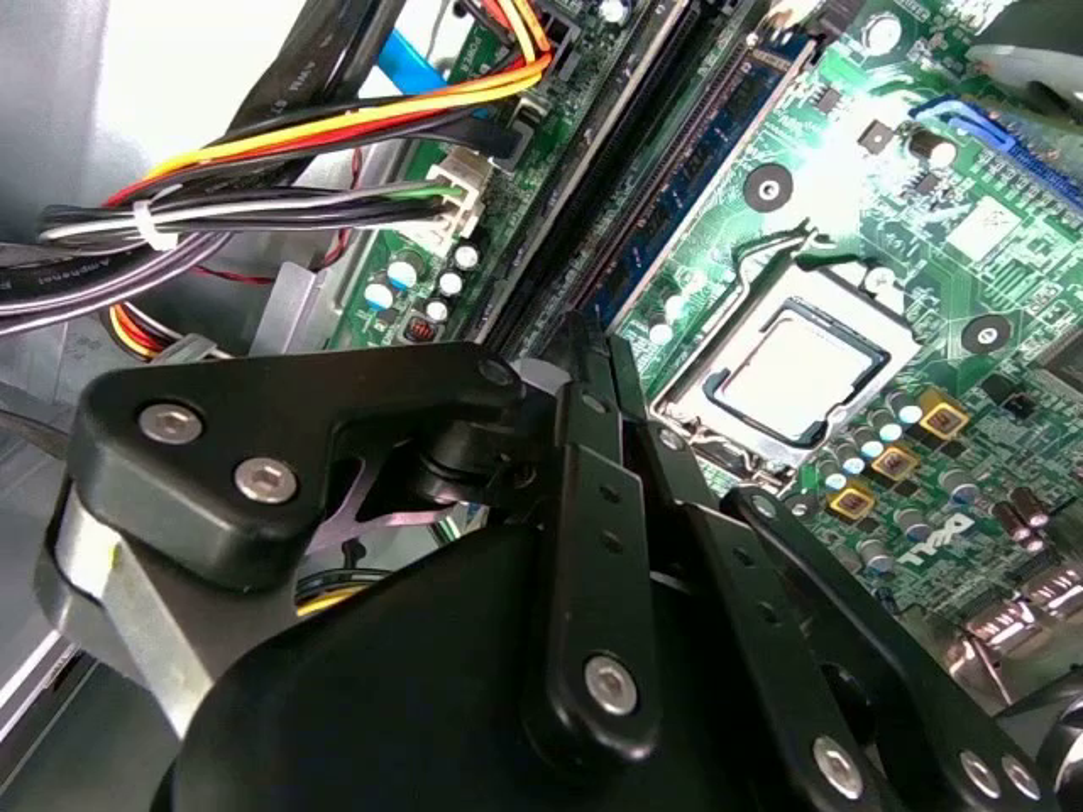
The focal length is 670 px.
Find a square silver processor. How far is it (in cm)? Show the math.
Position in the image: (809, 342)
Opposite edges: (743, 445), (858, 262)
Size in pixels = √((858 - 743)² + (445 - 262)²) = 216 px
Actual size ≈ 6.0 cm
Depth = focal length × actual size / size in pixels = 670 × 6.0 / 216 = 18.6 cm
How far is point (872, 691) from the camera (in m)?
0.095
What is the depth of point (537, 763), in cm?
6.2
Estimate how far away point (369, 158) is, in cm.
17.1
